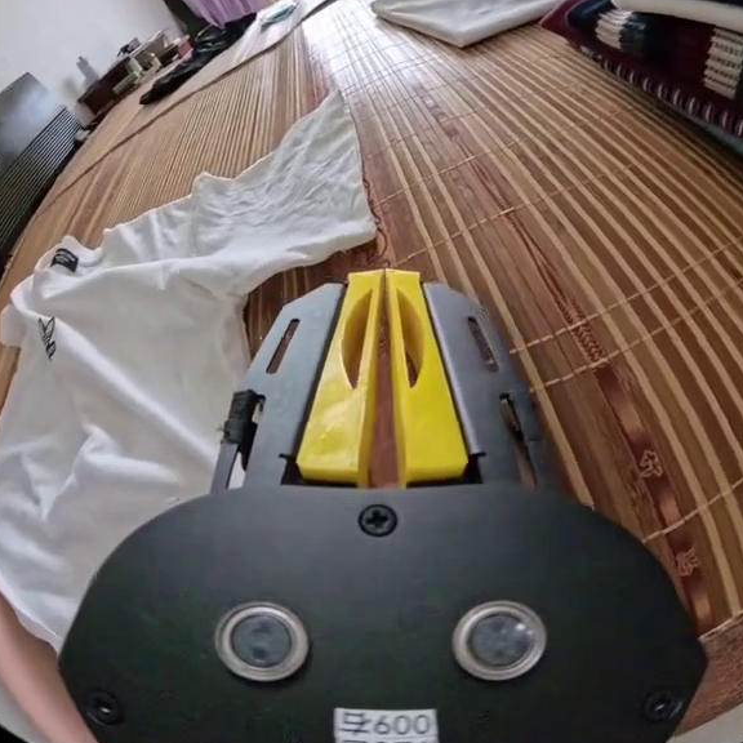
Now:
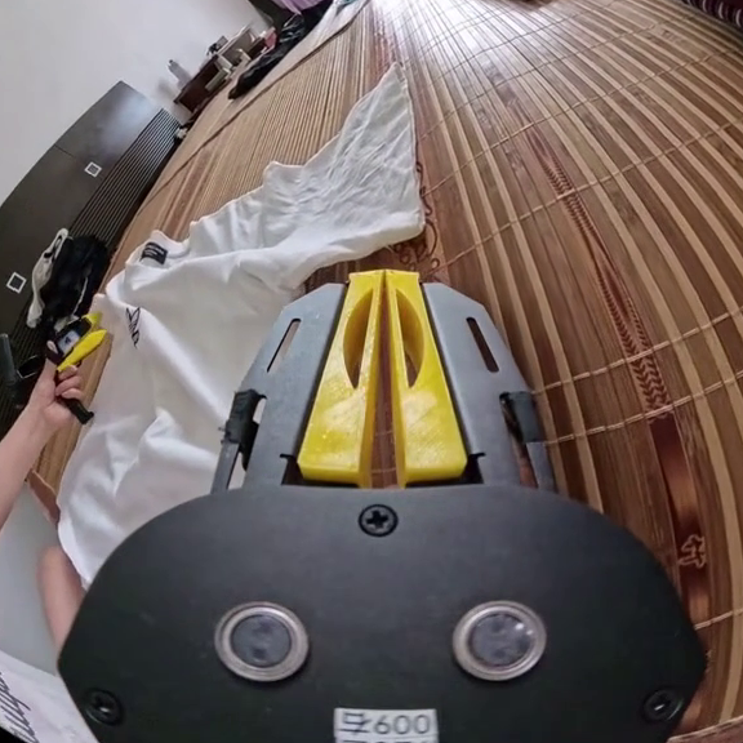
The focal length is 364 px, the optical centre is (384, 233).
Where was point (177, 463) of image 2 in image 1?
[122, 480]
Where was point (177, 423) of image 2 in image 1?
[112, 439]
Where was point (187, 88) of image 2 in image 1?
[93, 88]
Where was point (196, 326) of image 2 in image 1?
[123, 337]
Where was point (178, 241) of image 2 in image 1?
[89, 249]
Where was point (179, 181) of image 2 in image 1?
[84, 186]
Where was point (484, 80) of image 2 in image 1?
[429, 116]
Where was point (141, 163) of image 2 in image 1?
[38, 163]
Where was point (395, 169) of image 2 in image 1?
[343, 184]
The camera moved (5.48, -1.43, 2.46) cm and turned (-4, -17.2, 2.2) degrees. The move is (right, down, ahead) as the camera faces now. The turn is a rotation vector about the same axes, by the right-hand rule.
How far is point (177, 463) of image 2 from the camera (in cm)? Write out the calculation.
Match in image 1: (122, 480)
Lens distortion: too large to triangulate
Depth by eye ~ 29.0 cm
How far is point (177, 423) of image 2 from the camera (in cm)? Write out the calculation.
Match in image 1: (112, 439)
Lens distortion: too large to triangulate
Depth by eye ~ 34.1 cm
